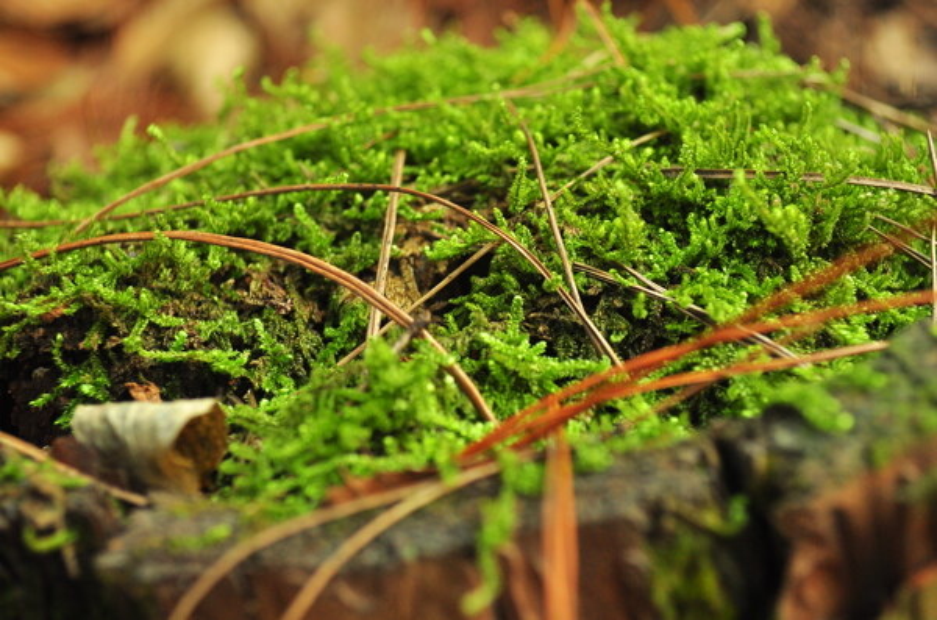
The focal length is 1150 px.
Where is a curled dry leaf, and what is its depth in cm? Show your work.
Pixel: (156, 441)
Endpoints: (72, 428), (225, 448)
Apparent size = sqrt((225 - 72)**2 + (448 - 428)**2) = 154 px
Actual size ~ 2.2 cm
Distance from the camera = focal length * actual size / apparent size = 1150 * 2.2 / 154 = 16.4 cm
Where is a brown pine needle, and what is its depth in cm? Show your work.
Pixel: (316, 128)
Endpoints: (72, 231), (587, 72)
Apparent size = sqrt((587 - 72)**2 + (231 - 72)**2) = 539 px
Actual size ~ 11.2 cm
Distance from the camera = focal length * actual size / apparent size = 1150 * 11.2 / 539 = 23.9 cm
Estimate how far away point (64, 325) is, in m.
0.194
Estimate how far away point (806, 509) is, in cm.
14.1
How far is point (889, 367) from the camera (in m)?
0.151
